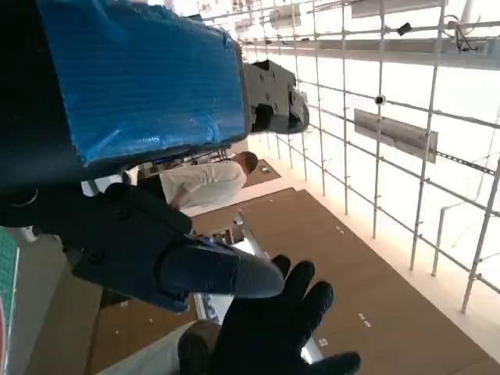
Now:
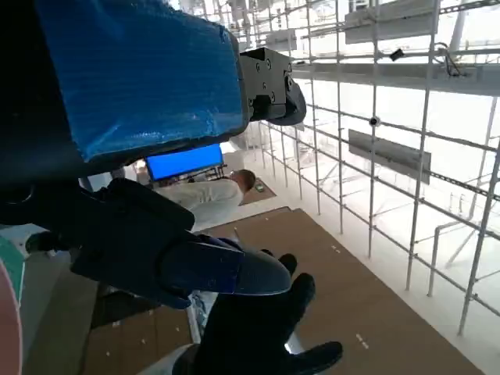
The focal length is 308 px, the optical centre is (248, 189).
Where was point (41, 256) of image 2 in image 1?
[48, 239]
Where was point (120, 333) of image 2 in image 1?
[128, 312]
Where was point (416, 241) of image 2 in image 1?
[420, 221]
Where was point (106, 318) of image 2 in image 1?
[115, 298]
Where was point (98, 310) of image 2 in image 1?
[106, 291]
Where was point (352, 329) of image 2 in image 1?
[355, 308]
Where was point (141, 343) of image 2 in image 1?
[148, 322]
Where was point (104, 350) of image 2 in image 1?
[113, 330]
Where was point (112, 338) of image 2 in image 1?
[121, 317]
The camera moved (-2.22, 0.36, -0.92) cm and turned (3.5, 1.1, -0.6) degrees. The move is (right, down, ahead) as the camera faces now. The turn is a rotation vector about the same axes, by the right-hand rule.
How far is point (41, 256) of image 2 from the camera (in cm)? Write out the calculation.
In image 1: (48, 239)
Lens distortion: small
Without the rotation = (48, 239) rotated by (-3.5, -1.1, 0.6) degrees = (36, 257)
Disparity in x = 36 - 41 = -5 px, too small to triangulate
Depth by eye: about 201.6 cm
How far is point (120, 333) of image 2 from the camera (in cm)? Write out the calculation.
In image 1: (128, 312)
Lens distortion: small
Without the rotation = (128, 312) rotated by (-3.5, -1.1, 0.6) degrees = (116, 334)
Disparity in x = 116 - 120 = -4 px, too small to triangulate
Depth by eye: about 230.5 cm
